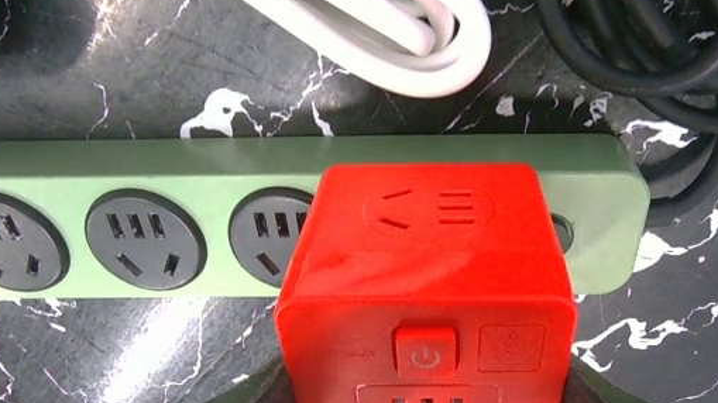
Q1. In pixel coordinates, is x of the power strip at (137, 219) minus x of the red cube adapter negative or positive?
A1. negative

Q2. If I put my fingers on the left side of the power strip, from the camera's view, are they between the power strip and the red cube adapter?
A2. no

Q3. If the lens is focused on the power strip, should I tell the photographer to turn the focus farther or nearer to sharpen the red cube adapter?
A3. nearer

